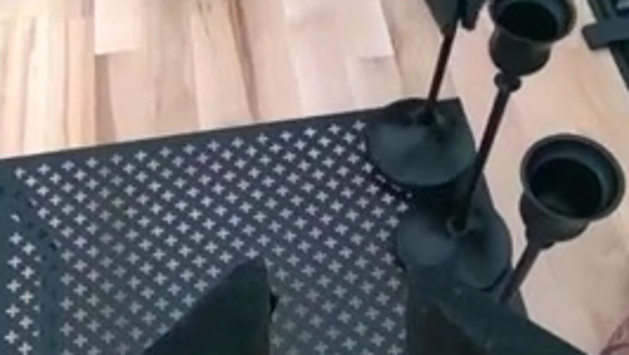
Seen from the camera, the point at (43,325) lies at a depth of 17.4 in.
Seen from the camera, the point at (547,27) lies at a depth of 11.8 in.
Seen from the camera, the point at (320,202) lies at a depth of 19.0 in.
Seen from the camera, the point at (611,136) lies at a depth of 26.2 in.
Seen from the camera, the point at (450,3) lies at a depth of 14.9 in.
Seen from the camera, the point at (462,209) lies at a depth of 18.0 in.
